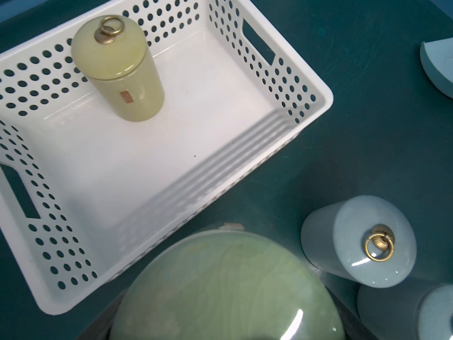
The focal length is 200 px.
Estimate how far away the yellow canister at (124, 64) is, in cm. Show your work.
Actual size ~ 7.1 cm
Opposite edges: (96, 89), (147, 45)
Size in the image = sqrt((147 - 96)**2 + (89 - 45)**2) = 67 px
Distance = focal length * actual size / size in the image = 200 * 7.1 / 67 = 21.2 cm
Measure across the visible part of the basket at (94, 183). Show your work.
Actual size ~ 25.2 cm
Opposite edges: (92, 9), (193, 216)
Size in the image = sqrt((193 - 92)**2 + (216 - 9)**2) = 230 px
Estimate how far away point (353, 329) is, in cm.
6.6
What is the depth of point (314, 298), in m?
0.064
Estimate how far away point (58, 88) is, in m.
0.258
